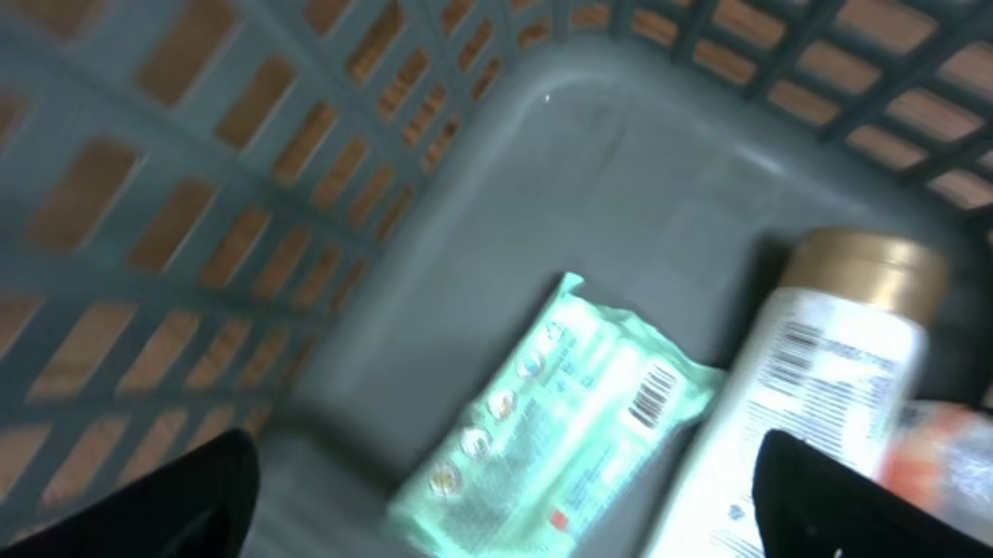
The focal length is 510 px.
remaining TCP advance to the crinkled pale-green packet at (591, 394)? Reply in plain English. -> The along-axis distance from the fingertips to the crinkled pale-green packet works out to 0.093 m.
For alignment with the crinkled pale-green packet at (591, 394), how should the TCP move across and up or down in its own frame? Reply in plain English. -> To center the crinkled pale-green packet at (591, 394) on the tool axis, the gripper moves 0.039 m to the right and 0.060 m down.
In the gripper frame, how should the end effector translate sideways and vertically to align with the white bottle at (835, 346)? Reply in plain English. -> To line the gripper up with the white bottle at (835, 346) in its own frame, it should move 0.116 m to the right and 0.023 m down.
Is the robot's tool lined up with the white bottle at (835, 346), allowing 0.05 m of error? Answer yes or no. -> No
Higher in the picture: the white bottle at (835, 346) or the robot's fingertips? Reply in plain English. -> The white bottle at (835, 346) is higher in the picture.
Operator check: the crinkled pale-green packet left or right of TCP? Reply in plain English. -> The crinkled pale-green packet is positioned to the gripper's right.
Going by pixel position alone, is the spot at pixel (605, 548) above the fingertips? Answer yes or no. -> No.
